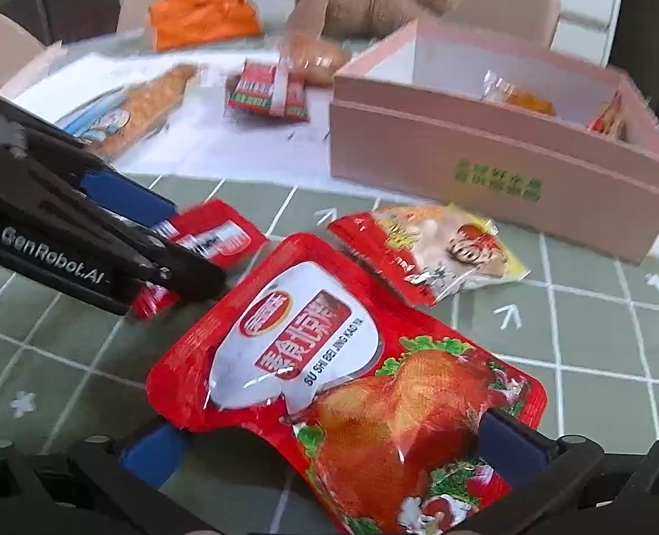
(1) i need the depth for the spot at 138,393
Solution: 15.8 cm
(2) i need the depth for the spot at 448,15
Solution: 48.4 cm
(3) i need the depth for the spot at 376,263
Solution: 18.3 cm
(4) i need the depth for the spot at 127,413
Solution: 15.1 cm
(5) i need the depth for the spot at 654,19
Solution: 197.2 cm
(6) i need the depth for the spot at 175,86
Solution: 34.4 cm
